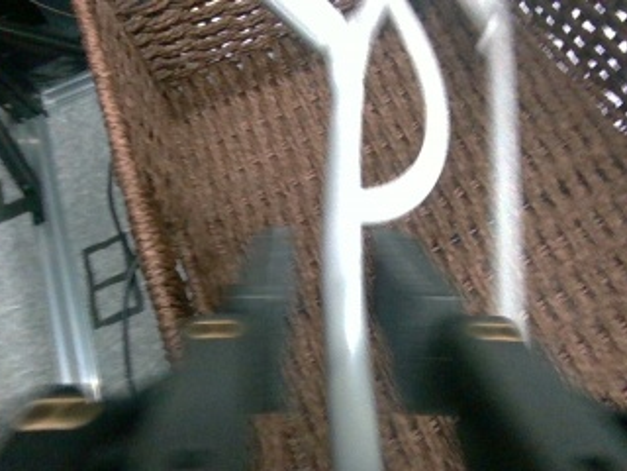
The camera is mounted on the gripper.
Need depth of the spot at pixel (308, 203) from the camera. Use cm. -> 26.5 cm.
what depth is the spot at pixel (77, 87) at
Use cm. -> 127.7 cm.
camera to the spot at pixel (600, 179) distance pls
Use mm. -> 261 mm.
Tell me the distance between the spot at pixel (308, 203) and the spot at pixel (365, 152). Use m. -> 0.050 m.
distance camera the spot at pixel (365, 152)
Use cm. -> 27.5 cm.
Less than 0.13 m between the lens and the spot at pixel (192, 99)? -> No.
